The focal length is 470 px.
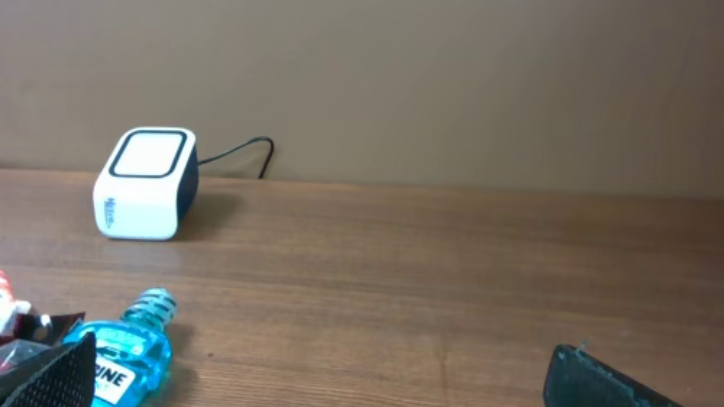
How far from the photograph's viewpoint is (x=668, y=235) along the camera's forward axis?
1.795ft

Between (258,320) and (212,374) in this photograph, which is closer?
(212,374)

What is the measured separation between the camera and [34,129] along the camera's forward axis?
61.5 centimetres

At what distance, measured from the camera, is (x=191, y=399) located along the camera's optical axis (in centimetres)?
30.7

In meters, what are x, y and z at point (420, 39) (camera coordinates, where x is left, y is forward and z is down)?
(-0.068, 0.555, -0.192)

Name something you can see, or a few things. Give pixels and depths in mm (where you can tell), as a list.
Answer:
- scanner (146, 184): 464 mm
- dark cable (271, 149)

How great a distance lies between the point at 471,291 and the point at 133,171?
35.8 centimetres

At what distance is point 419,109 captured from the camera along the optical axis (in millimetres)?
594

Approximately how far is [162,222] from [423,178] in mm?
338

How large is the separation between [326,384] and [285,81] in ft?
1.256

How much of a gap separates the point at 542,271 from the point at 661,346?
11.1 cm

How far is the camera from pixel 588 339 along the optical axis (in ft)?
1.265

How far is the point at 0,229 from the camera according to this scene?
18.99 inches

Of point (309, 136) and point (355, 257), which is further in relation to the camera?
point (309, 136)

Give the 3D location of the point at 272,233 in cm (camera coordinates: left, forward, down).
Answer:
(9.8, 50.6, 3.3)

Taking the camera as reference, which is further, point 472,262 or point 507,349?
point 472,262

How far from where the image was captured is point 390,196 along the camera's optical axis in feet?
1.979

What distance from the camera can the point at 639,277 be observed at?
0.467 meters
